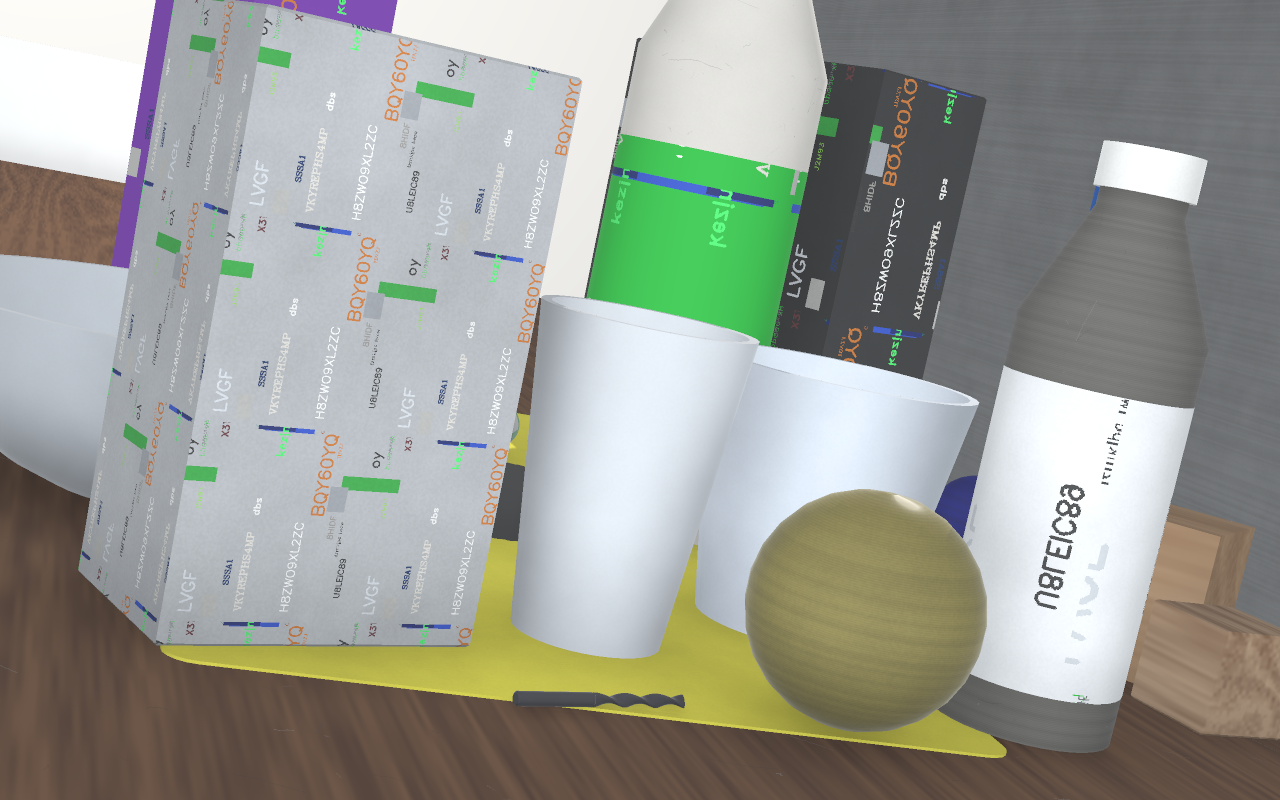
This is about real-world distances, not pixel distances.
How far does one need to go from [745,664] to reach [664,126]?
228mm

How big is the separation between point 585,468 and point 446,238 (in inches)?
3.20

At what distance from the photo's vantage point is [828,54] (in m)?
1.88

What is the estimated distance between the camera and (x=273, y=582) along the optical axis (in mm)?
458

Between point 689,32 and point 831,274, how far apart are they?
4.77 inches

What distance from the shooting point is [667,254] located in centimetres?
67.5

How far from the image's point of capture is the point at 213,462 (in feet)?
1.45

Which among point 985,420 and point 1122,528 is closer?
point 1122,528

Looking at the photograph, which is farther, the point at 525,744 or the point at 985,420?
the point at 985,420

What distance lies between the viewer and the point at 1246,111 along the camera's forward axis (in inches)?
47.39

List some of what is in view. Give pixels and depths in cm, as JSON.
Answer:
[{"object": "block", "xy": [1211, 670], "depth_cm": 57.0}, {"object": "ball", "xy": [865, 610], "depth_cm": 46.1}]

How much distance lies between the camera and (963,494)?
2.482ft

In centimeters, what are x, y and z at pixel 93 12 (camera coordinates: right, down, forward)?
(-106.5, -75.5, 347.4)

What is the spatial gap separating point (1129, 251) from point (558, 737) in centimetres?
21.4

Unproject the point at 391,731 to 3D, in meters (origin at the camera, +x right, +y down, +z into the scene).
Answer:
(-0.059, 0.078, 0.420)

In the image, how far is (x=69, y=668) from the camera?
0.42 metres

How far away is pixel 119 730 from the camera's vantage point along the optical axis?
38.6cm

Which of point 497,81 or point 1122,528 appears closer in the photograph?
point 497,81
